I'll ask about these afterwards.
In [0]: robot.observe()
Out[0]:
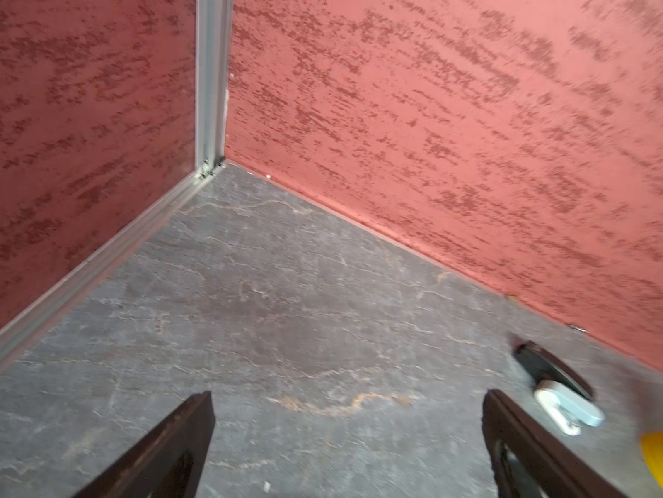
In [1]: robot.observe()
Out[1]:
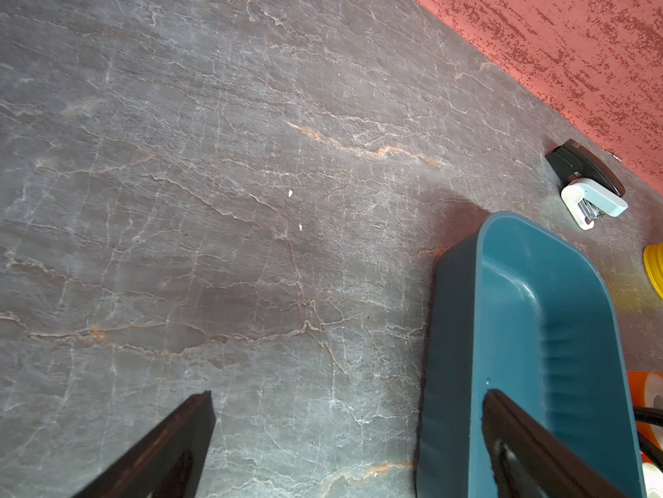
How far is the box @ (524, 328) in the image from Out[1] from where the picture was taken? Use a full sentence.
Relative to the camera, the box @ (524, 328) in the image from Out[1] sits at a depth of 10.9 in.

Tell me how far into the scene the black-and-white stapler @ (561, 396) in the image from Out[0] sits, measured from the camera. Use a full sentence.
From the lens, the black-and-white stapler @ (561, 396) in the image from Out[0] is about 14.8 in away.

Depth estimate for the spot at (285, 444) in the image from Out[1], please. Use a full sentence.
In camera coordinates, the spot at (285, 444) in the image from Out[1] has a depth of 7.2 in.

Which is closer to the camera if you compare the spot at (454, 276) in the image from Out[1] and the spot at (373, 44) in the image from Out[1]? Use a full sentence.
Between the spot at (454, 276) in the image from Out[1] and the spot at (373, 44) in the image from Out[1], the one that comes first in depth is the spot at (454, 276) in the image from Out[1].

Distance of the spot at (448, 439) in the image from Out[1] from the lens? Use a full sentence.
The distance from the camera to the spot at (448, 439) in the image from Out[1] is 7.0 in.

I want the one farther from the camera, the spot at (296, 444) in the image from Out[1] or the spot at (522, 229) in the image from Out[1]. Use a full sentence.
Depth comparison of the spot at (296, 444) in the image from Out[1] and the spot at (522, 229) in the image from Out[1]: the farther is the spot at (522, 229) in the image from Out[1].

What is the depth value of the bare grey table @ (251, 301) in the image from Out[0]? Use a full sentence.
The camera is separated from the bare grey table @ (251, 301) in the image from Out[0] by 13.9 in.

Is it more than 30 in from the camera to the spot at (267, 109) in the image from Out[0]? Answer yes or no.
No

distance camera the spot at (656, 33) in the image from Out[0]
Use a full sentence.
The camera depth at the spot at (656, 33) in the image from Out[0] is 11.2 in.

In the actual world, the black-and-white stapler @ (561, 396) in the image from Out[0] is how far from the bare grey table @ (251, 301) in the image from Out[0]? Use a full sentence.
The black-and-white stapler @ (561, 396) in the image from Out[0] and the bare grey table @ (251, 301) in the image from Out[0] sit about 17.4 in from each other.

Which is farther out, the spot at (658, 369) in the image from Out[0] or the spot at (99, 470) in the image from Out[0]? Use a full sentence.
Seen from the camera, of the spot at (658, 369) in the image from Out[0] and the spot at (99, 470) in the image from Out[0] the further one is the spot at (658, 369) in the image from Out[0].

